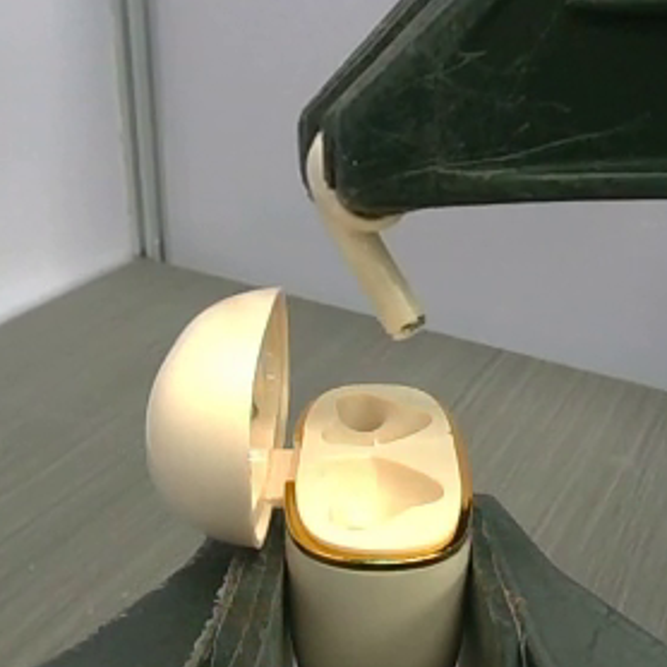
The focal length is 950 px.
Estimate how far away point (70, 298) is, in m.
0.882
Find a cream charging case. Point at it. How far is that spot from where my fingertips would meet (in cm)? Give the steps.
Where the fingertips would meet: pixel (377, 511), depth ≈ 14.9 cm
Cream charging case: pixel (373, 481), depth ≈ 11.7 cm
Ahead = object depth - fingertip depth = 11.7 - 14.9 = -3.2 cm
Right of the fingertips ≈ 0.0 cm
Down from the fingertips ≈ -0.8 cm
Distance = √(ahead² + right² + down²) = √((-3.2)² + 0.0² + (-0.8)²) = 3.3 cm
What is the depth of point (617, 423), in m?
0.735
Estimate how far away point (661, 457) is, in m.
0.695
